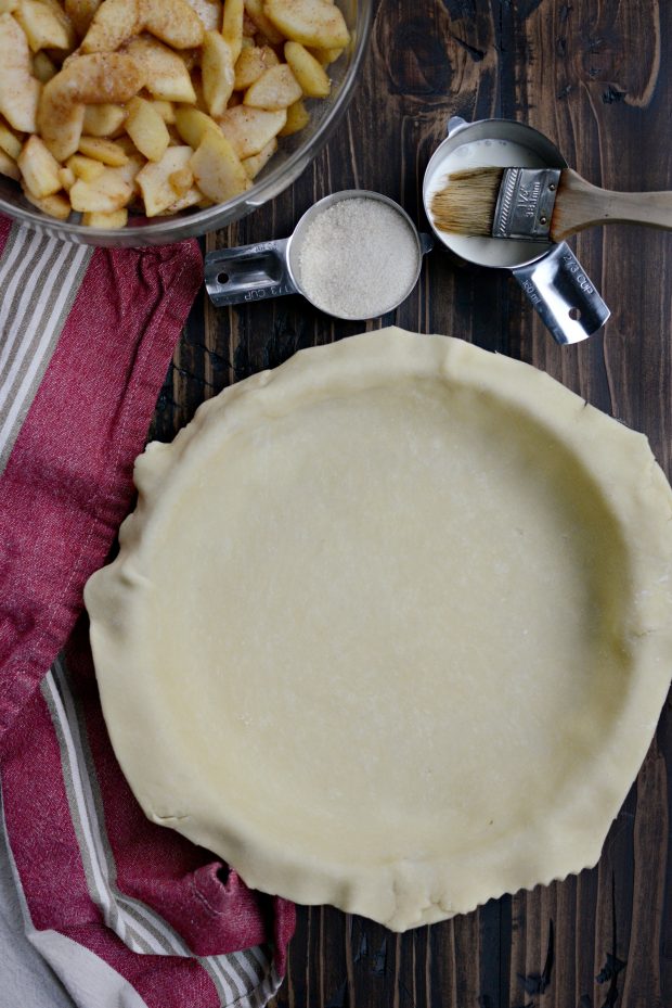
> Looking at the metal brush ferrule, how wide is it? I need it in mm. No need to be exact. Reply in plain English.
Close to 35 mm.
> The sliced apple at (82, 92): how long? I need it in mm. No need to be exact. Reply in plain English.
48 mm end to end.
> How big is the sugar in measuring cup at (328, 258) along its longest side? I need it in mm. No need to be exact. Reply in plain English.
About 110 mm.
> I need the width of the sliced apple at (82, 92). I need it in mm. No need to be exact. Reply in plain English.
I'd put it at 18 mm.
> need width of the white liquid
I need it in mm. No need to be exact. Reply in plain English.
Approximately 62 mm.
> How far should the jaws open to grab the measuring cup handle at (563, 295)? I need it in mm. No need to be exact. Reply in plain English.
About 29 mm.
> Ignore everything else; how wide is the metal measuring cup at (535, 262)? I need it in mm. No need to be exact. Reply in plain English.
Somewhere near 64 mm.
